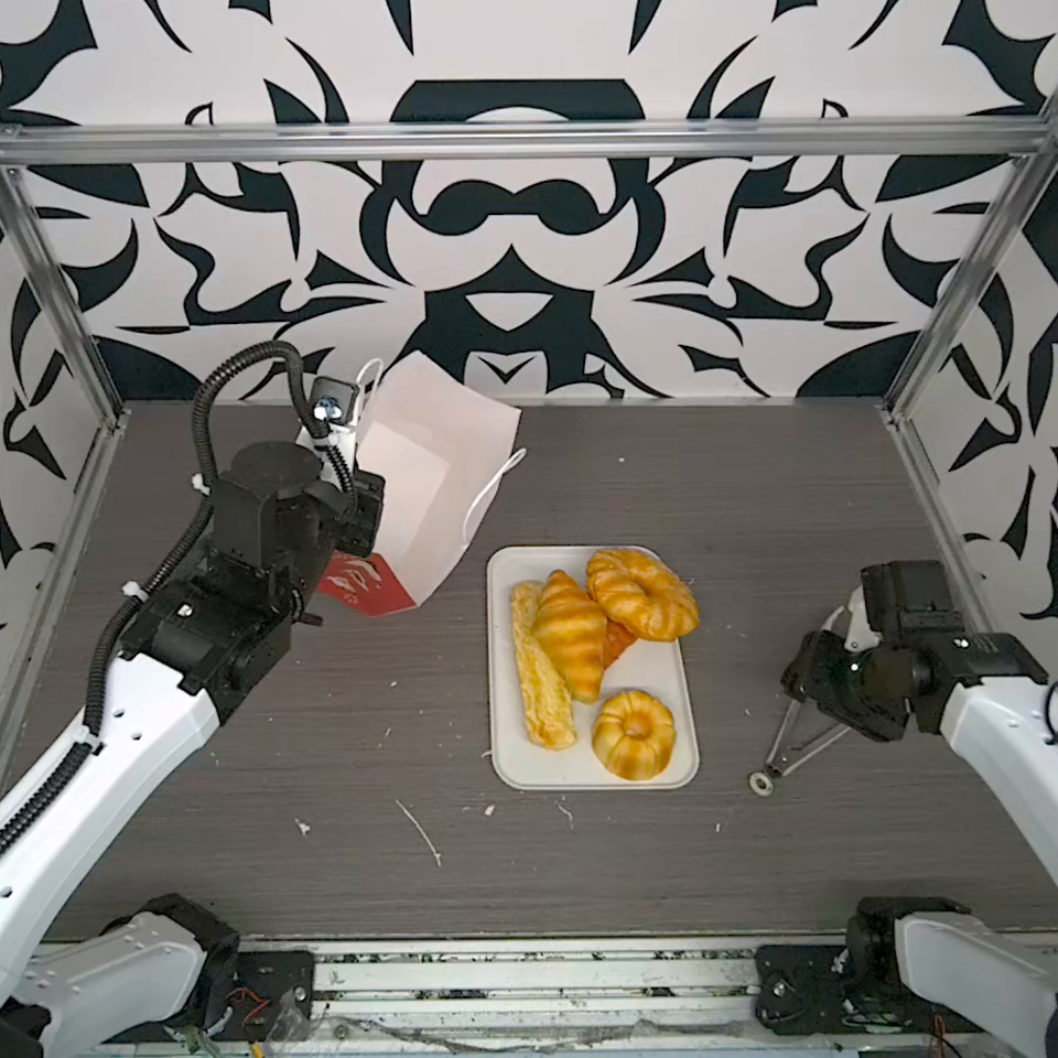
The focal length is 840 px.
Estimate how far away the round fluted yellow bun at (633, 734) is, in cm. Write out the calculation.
Opposite edges: (602, 703), (664, 765)
Real size: about 8.7 cm
Size in the image = sqrt((664 - 602)^2 + (765 - 703)^2) = 88 px
Distance from the camera = focal length * real size / size in the image = 840 * 8.7 / 88 = 83.0 cm
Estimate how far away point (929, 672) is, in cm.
59.9
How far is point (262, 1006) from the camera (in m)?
0.714
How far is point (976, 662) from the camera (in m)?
0.583
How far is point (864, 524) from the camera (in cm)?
111.1
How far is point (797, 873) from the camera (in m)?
0.829
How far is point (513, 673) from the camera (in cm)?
94.1
